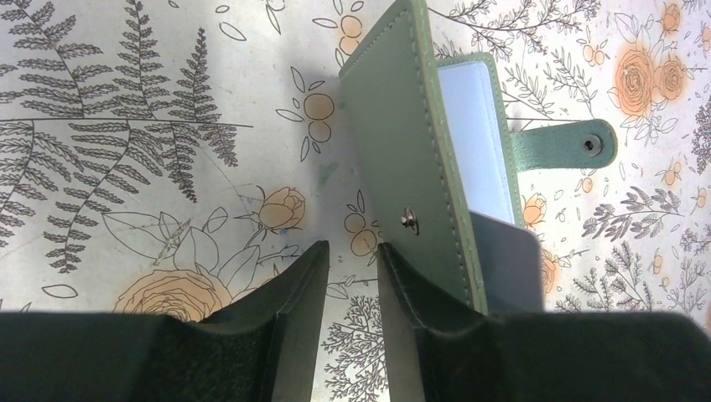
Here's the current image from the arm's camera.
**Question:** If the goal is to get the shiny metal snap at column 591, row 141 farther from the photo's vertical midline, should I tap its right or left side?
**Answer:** left

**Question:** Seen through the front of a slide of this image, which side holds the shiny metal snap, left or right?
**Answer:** right

